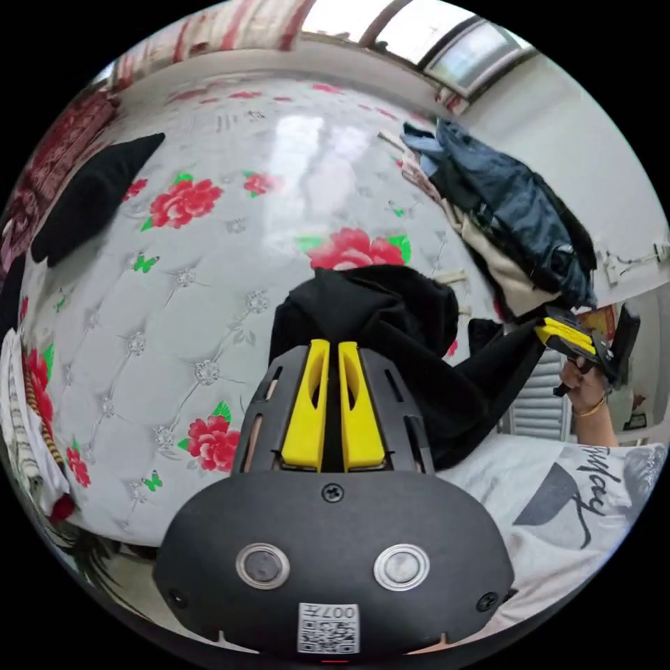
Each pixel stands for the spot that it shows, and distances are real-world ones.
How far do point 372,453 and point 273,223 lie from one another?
33.5 cm

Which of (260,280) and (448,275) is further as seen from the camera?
(448,275)

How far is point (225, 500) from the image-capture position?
0.040 m

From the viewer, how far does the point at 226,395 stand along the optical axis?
8.55 inches

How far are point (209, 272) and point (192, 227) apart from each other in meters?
0.097

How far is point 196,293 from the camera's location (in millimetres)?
223

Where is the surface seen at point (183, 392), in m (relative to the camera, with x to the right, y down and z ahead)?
(-0.195, 0.065, 0.198)

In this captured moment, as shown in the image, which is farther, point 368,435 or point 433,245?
point 433,245

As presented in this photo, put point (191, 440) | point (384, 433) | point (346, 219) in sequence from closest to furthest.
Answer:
point (384, 433) < point (191, 440) < point (346, 219)

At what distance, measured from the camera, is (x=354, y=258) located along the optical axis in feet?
1.023

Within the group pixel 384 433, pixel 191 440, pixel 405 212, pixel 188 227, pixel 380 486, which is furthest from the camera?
pixel 405 212

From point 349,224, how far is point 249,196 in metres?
0.189

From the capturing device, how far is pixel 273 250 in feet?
0.882

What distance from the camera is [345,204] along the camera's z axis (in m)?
0.331

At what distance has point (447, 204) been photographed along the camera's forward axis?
449 mm

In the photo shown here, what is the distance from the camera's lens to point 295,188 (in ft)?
0.992

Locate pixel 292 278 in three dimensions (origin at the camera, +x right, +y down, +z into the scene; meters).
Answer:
(-0.065, -0.091, 0.271)

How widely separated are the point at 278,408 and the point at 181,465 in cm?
24.4

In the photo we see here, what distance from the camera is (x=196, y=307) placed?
220mm

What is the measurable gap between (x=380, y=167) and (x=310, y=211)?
0.306 meters

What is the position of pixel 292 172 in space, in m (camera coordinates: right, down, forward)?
(-0.092, -0.346, 0.308)

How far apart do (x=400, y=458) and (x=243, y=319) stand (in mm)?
242

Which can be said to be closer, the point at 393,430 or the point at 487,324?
the point at 393,430
